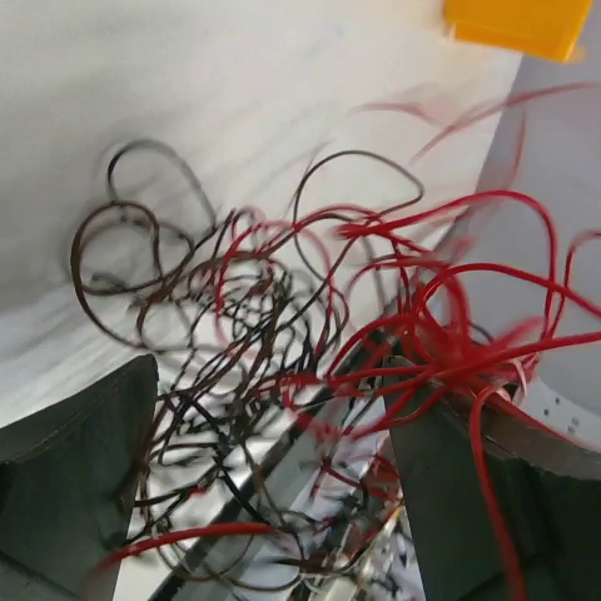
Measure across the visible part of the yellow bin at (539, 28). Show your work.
Physical size ≈ 7.5 cm
Edges: (451, 31), (581, 31)
Apparent size = 581 - 451 = 130 px
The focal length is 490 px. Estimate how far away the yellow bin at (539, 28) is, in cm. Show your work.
Distance from the camera = focal length · physical size / apparent size = 490 · 7.5 / 130 = 28.3 cm
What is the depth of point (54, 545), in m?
0.08
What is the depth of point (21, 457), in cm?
7.3
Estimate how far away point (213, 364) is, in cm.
24.8
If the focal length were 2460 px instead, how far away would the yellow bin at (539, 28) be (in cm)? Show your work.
Distance from the camera = focal length · physical size / apparent size = 2460 · 7.5 / 130 = 141.9 cm
